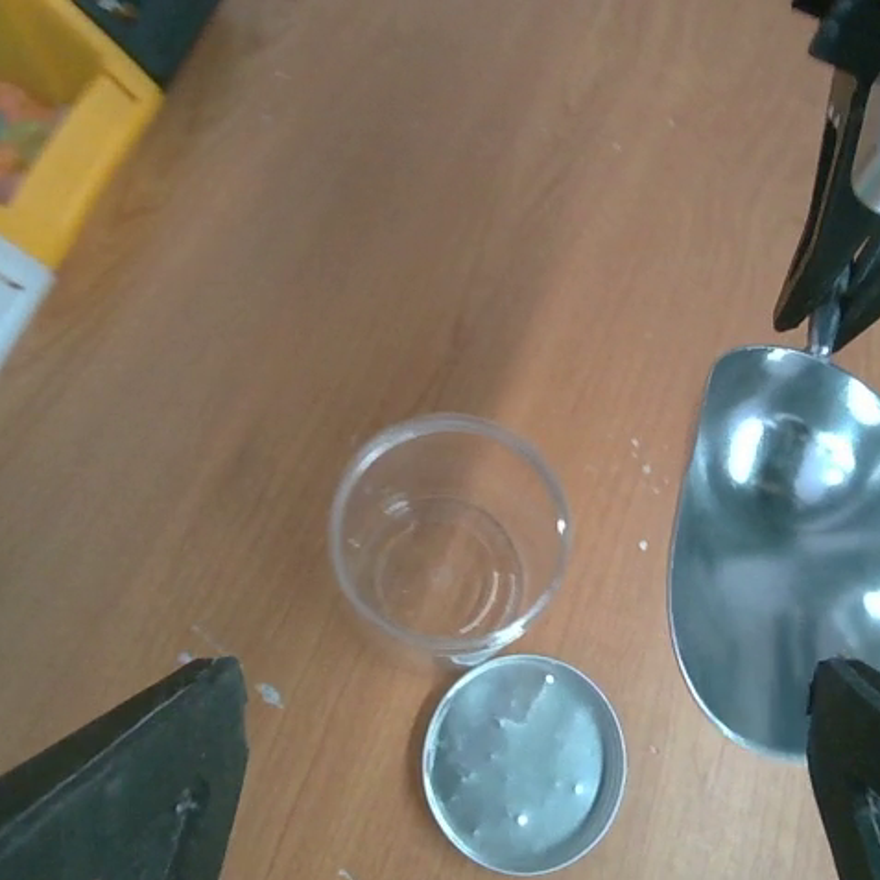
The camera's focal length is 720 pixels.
Determine whether the shiny metal scoop is within 0.062 metres of the end-effector fingertips. (Y/N)
N
